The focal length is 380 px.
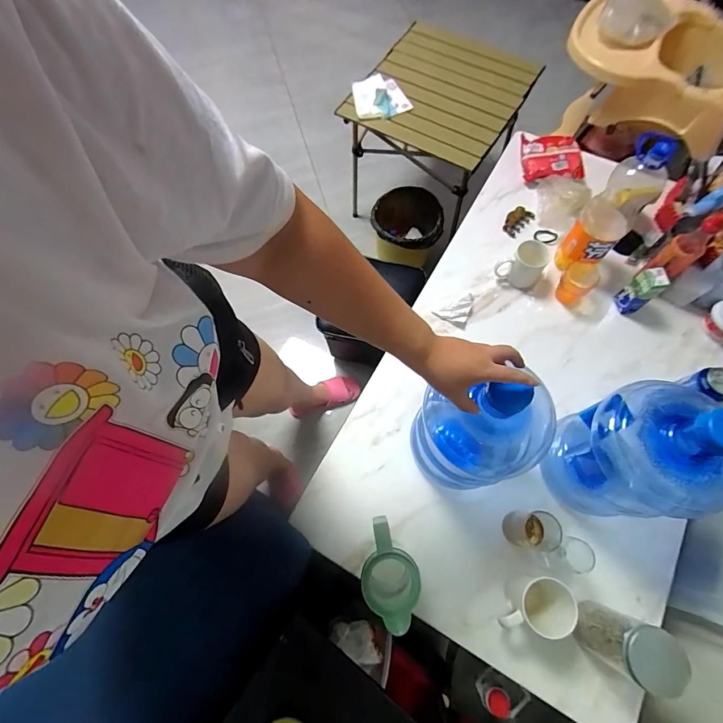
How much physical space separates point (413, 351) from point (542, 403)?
0.273m

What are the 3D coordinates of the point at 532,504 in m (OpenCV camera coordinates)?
(0.337, 0.282, 0.743)

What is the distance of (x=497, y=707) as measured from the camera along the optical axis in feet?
2.477

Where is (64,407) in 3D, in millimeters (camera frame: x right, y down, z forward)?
(-159, 25, 203)

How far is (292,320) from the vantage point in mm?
1503

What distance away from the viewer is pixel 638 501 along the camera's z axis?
58.6 centimetres

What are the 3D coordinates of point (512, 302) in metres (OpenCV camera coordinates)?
(0.372, -0.146, 0.928)

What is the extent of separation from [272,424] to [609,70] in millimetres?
1433

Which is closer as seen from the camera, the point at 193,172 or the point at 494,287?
the point at 193,172

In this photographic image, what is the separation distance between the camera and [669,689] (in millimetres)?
509

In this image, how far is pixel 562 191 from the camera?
988 mm

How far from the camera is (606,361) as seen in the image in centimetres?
87.3

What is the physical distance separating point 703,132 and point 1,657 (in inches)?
58.78

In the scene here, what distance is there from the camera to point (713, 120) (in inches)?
36.37

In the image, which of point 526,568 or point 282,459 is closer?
point 526,568

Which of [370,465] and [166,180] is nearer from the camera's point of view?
[166,180]

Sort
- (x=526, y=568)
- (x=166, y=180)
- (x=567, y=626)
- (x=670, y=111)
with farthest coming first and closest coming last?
(x=670, y=111), (x=526, y=568), (x=567, y=626), (x=166, y=180)

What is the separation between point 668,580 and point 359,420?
0.642 meters

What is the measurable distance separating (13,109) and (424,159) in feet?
4.320

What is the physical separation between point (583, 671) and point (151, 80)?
0.964 m

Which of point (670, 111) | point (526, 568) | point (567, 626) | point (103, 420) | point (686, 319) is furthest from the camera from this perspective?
point (670, 111)

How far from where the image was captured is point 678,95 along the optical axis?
0.934 metres

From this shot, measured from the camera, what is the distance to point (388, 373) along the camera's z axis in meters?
0.884
